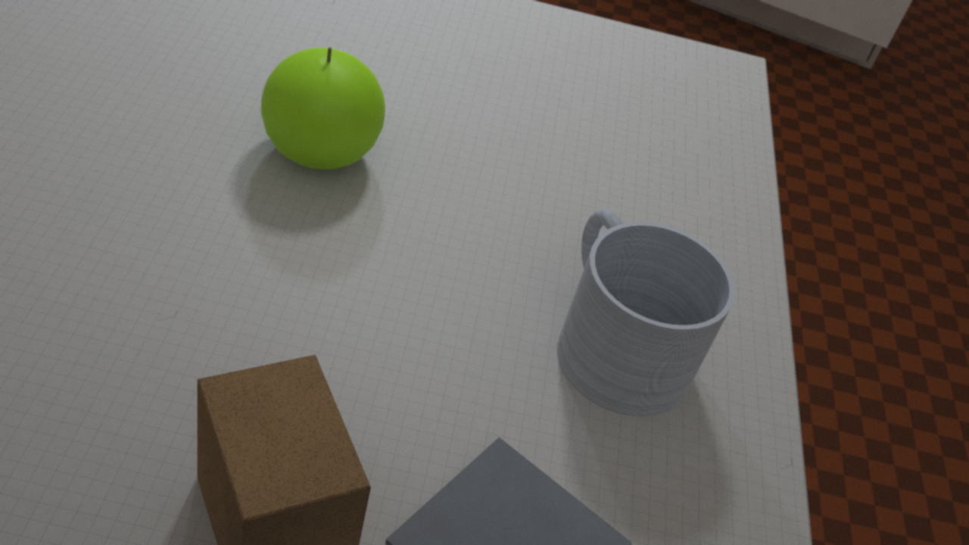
The mug is roughly 0.083 meters across.
Of the mug and the box at pixel column 278, row 458, the more distant from the viewpoint is the mug.
